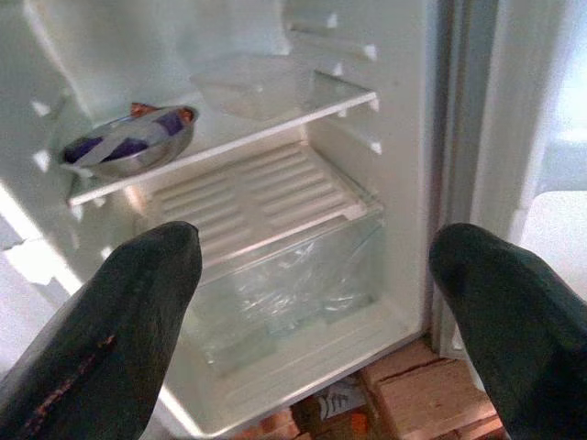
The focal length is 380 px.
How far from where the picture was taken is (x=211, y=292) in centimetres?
54.6

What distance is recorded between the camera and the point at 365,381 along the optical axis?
0.682 meters

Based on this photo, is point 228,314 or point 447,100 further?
point 228,314

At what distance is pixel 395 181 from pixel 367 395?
0.443 metres

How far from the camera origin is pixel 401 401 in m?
0.599

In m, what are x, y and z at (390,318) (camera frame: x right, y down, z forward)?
(0.164, 0.172, 0.659)

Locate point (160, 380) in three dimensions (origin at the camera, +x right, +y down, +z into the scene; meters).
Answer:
(-0.028, 0.034, 0.078)

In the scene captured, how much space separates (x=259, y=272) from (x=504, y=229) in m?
0.326

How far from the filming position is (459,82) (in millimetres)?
344

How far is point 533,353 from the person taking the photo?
0.212 feet

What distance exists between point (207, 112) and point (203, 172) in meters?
0.215

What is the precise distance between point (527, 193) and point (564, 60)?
10.3cm

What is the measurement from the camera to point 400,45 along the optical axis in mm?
388

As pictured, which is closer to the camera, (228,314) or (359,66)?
(359,66)

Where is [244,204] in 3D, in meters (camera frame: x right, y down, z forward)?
(-0.081, -0.024, 0.584)

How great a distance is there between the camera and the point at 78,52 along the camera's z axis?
0.525m

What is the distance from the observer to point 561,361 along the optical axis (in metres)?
0.059

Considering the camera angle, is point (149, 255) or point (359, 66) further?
point (359, 66)

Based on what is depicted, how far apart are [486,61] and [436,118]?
9.2 centimetres

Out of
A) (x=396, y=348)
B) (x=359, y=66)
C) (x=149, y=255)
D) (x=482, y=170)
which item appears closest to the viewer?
(x=149, y=255)

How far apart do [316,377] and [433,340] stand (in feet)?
0.653

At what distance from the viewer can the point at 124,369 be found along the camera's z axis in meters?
0.062

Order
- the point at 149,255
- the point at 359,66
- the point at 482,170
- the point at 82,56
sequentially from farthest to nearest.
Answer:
the point at 82,56, the point at 359,66, the point at 482,170, the point at 149,255
